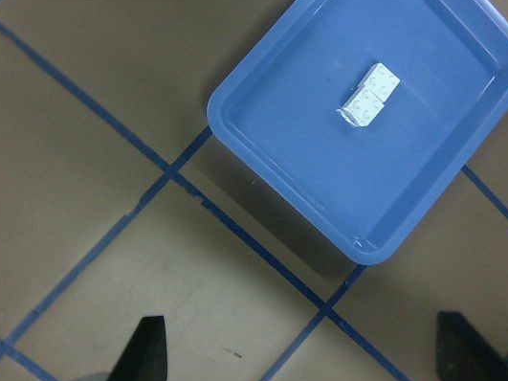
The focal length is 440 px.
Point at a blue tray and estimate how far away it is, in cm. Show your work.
Position in the image: (391, 2)
Edge pixels: (290, 8), (463, 163)
Size in the image = sqrt((463 - 290)**2 + (163 - 8)**2) = 232 px
Physical size ~ 26.5 cm
Depth = focal length * physical size / size in the image = 440 * 26.5 / 232 = 50.3 cm
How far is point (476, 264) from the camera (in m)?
0.555
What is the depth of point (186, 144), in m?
0.471
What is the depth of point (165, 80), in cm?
46.5
